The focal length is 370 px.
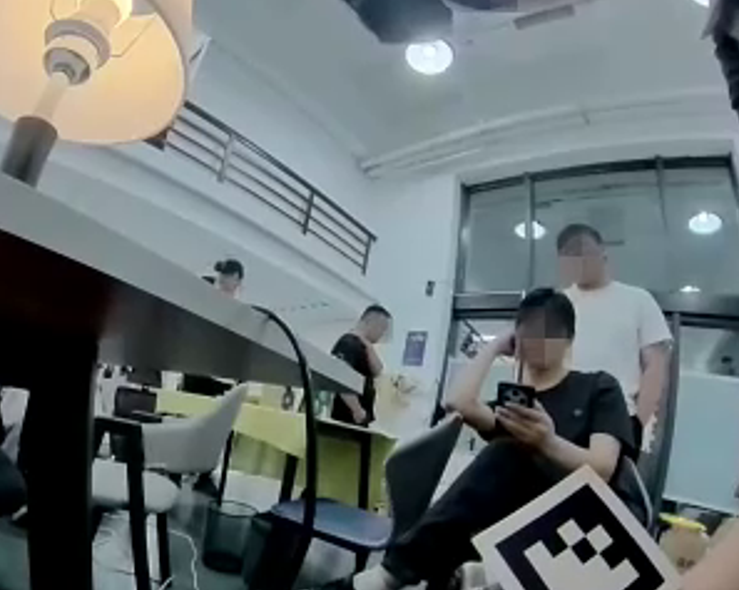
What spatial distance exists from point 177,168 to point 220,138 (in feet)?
3.046

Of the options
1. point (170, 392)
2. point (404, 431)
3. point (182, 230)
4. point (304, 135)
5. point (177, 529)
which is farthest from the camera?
point (304, 135)

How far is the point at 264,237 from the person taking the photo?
13.196 ft

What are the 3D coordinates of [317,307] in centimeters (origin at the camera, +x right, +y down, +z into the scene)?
(-72.0, 16.0, 540.5)

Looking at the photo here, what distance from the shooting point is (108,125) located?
1.058 ft

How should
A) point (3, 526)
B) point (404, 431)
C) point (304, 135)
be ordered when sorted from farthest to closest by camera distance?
point (304, 135), point (404, 431), point (3, 526)

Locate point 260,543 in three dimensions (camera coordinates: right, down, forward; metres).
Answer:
(-0.348, 0.863, 1.084)

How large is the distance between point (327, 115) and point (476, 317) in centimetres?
323.6

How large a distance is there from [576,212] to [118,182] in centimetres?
490.6

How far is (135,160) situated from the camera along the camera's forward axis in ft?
9.508

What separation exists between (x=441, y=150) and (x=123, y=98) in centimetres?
553.2

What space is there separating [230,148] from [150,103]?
4.169 metres

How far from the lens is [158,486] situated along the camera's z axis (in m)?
0.810

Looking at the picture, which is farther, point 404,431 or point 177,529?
point 404,431

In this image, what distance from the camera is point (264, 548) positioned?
3.376ft

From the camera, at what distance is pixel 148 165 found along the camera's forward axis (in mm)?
2977

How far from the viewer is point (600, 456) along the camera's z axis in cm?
90.8

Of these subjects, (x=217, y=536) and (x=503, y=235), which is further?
(x=503, y=235)

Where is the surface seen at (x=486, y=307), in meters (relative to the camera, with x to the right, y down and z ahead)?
(1.429, 0.117, 4.856)

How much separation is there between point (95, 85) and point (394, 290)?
5.098 m

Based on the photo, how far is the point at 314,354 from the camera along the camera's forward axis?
9.64 inches

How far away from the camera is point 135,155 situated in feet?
9.467
